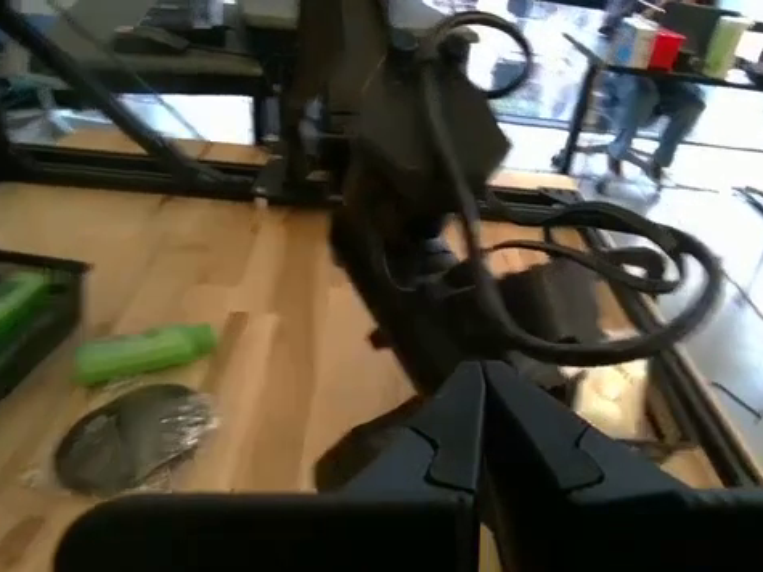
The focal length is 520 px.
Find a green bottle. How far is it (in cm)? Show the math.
Pixel: (124, 355)
Edge pixels: (140, 334), (149, 372)
Size in the image = √((149 − 140)² + (372 − 334)²) = 39 px
Physical size ≈ 3.0 cm
Distance = focal length × physical size / size in the image = 520 × 3.0 / 39 = 40.0 cm
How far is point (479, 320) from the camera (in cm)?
24.3
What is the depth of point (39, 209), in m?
0.580
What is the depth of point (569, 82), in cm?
342.4
